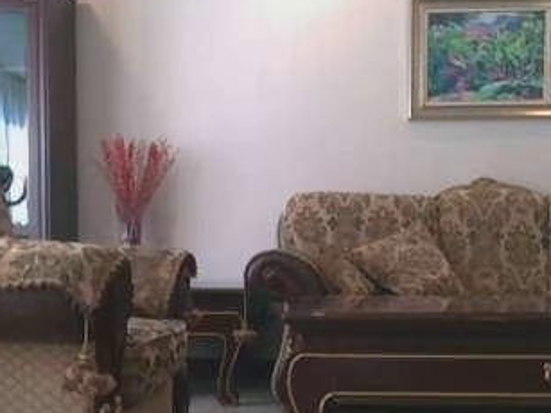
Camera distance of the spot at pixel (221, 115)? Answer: Maybe 3.83 m.
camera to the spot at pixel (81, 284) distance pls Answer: Its depth is about 1.39 m.
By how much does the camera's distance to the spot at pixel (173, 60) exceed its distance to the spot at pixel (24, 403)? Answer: The gap is 2.39 m.
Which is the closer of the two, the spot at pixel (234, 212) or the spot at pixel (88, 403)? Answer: The spot at pixel (88, 403), it seems.
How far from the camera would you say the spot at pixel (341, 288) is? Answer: 2.86 m or so.
